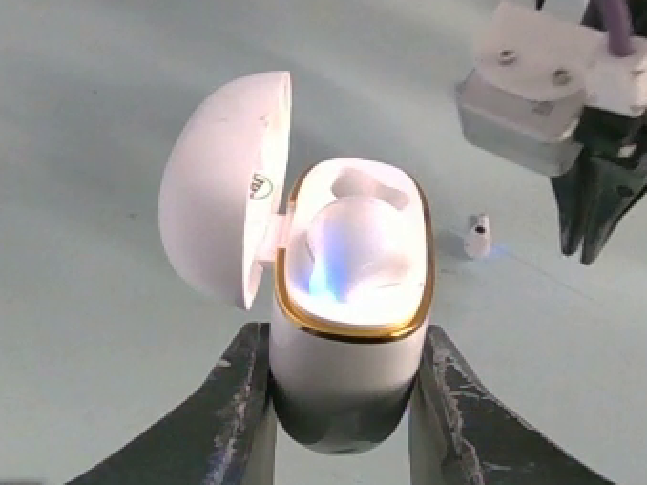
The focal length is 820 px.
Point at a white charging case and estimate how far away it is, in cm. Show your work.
Location: (334, 230)
Endpoints: (206, 97), (407, 388)
Apparent size = √((407 - 206)² + (388 - 97)²) = 354 px
Physical size ≈ 5.2 cm
Distance from the camera = focal length × physical size / apparent size = 820 × 5.2 / 354 = 12.0 cm
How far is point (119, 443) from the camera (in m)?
0.359
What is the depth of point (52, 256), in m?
0.396
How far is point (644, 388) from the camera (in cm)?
44.7
